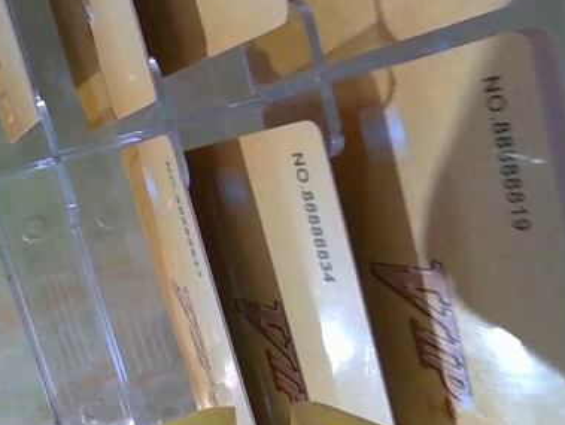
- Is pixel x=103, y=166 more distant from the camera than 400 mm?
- no
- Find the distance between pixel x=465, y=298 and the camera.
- ~105 mm
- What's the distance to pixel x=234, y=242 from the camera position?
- ~128 mm
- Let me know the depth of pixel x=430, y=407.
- ~118 mm
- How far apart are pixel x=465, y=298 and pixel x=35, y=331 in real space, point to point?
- ~135 mm
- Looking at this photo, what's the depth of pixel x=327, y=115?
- ~110 mm
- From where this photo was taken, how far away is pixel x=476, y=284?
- ~103 mm
